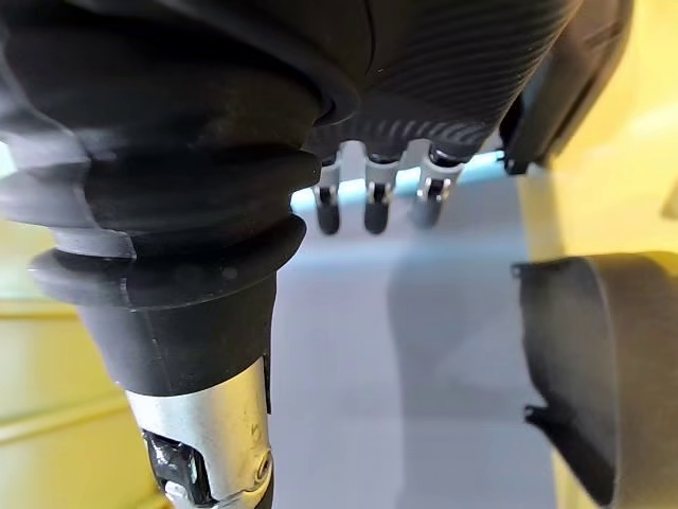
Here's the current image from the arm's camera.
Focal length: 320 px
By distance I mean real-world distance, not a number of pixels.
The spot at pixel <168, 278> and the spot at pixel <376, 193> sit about one hundred forty millimetres from each other.
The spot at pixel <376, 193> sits one hundred eighty millimetres from the camera.
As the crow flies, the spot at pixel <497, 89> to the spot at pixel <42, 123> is ninety millimetres.
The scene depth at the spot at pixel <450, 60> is sixty-eight millimetres.
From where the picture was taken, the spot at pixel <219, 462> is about eighty-six millimetres away.
